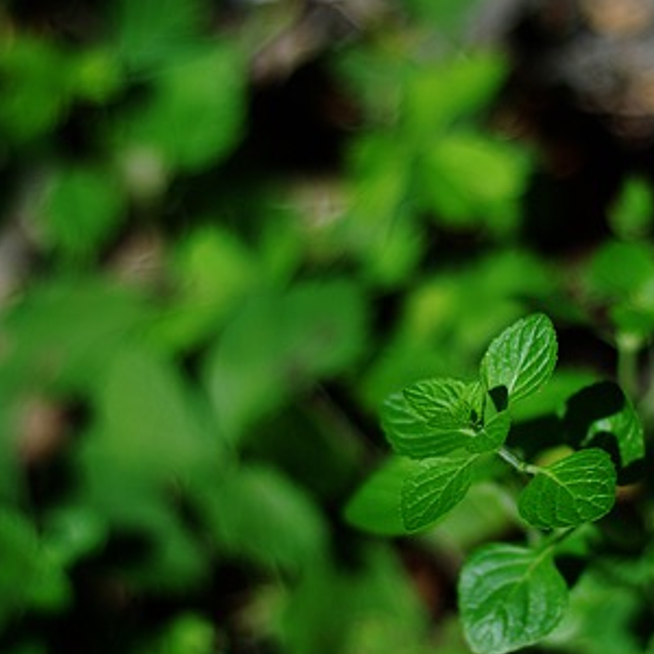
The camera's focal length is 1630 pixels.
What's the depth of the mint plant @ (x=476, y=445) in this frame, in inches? 12.7 inches
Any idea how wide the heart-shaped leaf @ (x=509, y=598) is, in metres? 0.022 metres
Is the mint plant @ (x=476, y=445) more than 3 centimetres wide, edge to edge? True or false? True
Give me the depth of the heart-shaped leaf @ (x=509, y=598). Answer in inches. 13.0 inches
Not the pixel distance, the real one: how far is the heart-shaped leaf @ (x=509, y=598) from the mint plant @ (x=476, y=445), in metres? 0.033 metres
